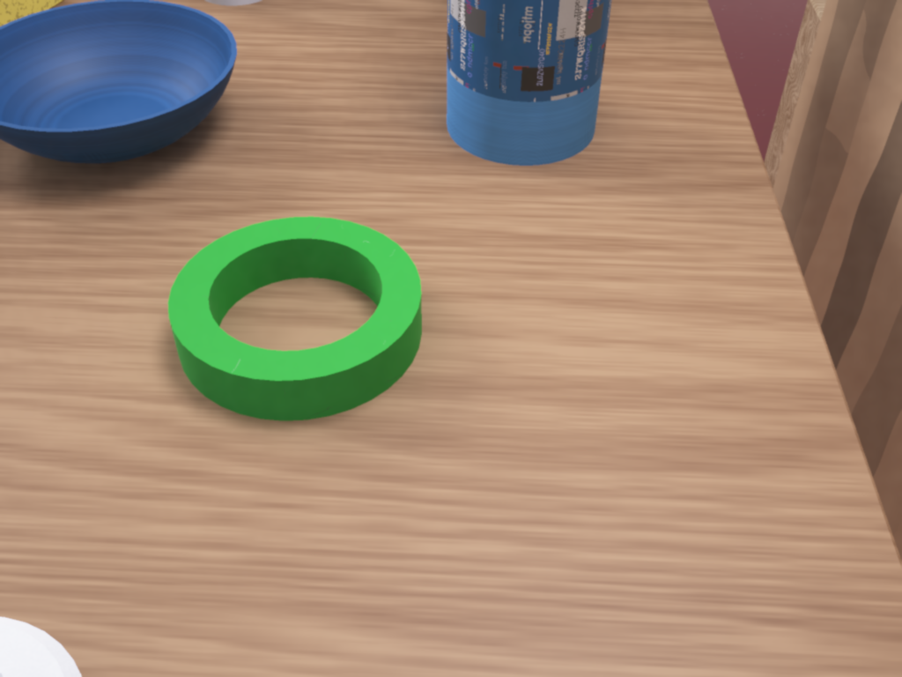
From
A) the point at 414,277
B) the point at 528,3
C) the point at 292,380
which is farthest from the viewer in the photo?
the point at 528,3

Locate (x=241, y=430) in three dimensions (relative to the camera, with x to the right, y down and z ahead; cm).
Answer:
(-8.6, 3.8, 39.9)

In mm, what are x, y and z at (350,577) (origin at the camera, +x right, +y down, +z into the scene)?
(-36, 86, 349)

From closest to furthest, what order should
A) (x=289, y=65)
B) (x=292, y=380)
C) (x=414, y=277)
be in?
(x=292, y=380), (x=414, y=277), (x=289, y=65)

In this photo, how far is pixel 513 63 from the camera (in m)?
0.503

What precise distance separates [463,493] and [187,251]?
0.666 ft

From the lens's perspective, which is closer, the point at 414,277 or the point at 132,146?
the point at 414,277

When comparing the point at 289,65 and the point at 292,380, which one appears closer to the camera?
the point at 292,380

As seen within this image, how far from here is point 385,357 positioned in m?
0.403

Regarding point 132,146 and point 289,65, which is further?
point 289,65

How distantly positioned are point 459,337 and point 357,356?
0.062m

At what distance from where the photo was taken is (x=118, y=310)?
0.452 meters

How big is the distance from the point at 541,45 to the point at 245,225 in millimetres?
178

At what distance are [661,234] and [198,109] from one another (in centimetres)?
25.3

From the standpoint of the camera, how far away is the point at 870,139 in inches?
26.20

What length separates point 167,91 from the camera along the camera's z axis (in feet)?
1.936

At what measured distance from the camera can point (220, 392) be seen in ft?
1.318

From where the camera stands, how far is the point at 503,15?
0.487 m

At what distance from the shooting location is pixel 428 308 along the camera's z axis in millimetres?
456

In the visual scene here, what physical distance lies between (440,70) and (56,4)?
0.287 m

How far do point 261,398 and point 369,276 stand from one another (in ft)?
0.284

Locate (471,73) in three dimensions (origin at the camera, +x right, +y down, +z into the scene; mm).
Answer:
(11, -142, 519)

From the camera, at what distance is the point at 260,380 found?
0.387m
